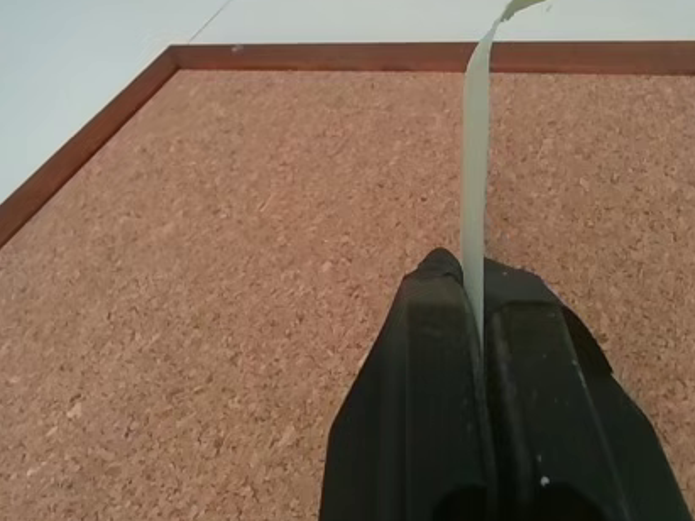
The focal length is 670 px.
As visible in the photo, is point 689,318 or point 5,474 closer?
point 689,318

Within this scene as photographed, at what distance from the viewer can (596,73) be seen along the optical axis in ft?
0.728

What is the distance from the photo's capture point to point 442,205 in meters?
0.196

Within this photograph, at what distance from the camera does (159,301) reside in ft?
0.658

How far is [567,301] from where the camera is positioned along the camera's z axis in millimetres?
159

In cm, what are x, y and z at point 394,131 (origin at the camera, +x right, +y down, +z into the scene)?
(1.7, -4.5, 22.8)

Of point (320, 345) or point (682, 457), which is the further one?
point (320, 345)

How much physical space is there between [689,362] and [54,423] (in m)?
0.155

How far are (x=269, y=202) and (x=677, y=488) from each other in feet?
0.571

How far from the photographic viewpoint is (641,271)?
159 millimetres

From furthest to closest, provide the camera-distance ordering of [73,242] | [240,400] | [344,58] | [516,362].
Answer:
[344,58]
[73,242]
[240,400]
[516,362]

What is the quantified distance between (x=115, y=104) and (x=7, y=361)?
0.443 feet

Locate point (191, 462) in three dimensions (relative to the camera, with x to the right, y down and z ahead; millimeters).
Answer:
(-35, 46, 159)

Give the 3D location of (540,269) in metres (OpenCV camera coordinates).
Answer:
(0.050, 0.002, 0.168)

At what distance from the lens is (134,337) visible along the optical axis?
0.634 feet

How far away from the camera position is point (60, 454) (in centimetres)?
17.2

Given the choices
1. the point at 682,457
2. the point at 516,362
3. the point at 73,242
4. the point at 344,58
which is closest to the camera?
the point at 516,362

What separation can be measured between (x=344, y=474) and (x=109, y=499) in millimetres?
115

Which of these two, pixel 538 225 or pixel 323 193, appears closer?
pixel 538 225

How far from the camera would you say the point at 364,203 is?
206 millimetres

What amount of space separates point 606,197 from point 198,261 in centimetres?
12.2

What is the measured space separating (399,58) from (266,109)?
0.184 ft

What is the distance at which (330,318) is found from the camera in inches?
6.98
